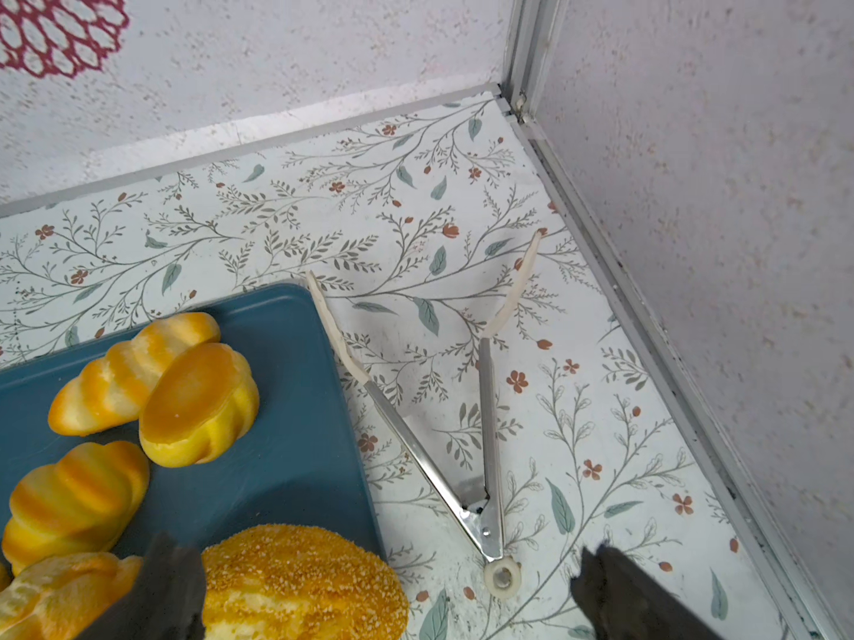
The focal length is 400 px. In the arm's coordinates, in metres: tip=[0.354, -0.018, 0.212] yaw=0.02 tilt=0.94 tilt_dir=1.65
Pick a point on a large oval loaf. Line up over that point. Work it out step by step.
Large oval loaf: pixel (305, 606)
Spot straight below the gripper: (419, 564)
Error right in the picture: about -0.058 m
Error up in the picture: about -0.018 m
Picture right, in the arm's axes = (cos(yaw), sin(yaw)) = (cos(0.02), sin(0.02)) = (1.000, 0.020)
Picture up, in the arm's axes = (-sin(yaw), cos(yaw)) = (-0.020, 1.000)
Move = error right * picture right + error up * picture up = -0.058 * (1.000, 0.020) + (-0.018) * (-0.020, 1.000) = (-0.058, -0.019) m
New position = tip + move = (0.354, -0.018) + (-0.058, -0.019) = (0.296, -0.037) m
Length of the move = sqrt((-0.058)^2 + (-0.019)^2) = 0.061 m
Lined up before moving (within 0.02 m)? 0.061 >= 0.02, so no
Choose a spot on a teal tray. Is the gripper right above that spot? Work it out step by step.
Teal tray: pixel (280, 379)
Spot straight below the gripper: (419, 564)
Error right in the picture: about -0.110 m
Error up in the picture: about 0.125 m
Picture right, in the arm's axes = (cos(yaw), sin(yaw)) = (cos(0.02), sin(0.02)) = (1.000, 0.020)
Picture up, in the arm's axes = (-sin(yaw), cos(yaw)) = (-0.020, 1.000)
Move = error right * picture right + error up * picture up = -0.110 * (1.000, 0.020) + 0.125 * (-0.020, 1.000) = (-0.113, 0.123) m
New position = tip + move = (0.354, -0.018) + (-0.113, 0.123) = (0.241, 0.105) m
Length of the move = sqrt((-0.113)^2 + 0.123^2) = 0.167 m
Lined up (within 0.02 m)? 0.167 >= 0.02, so no
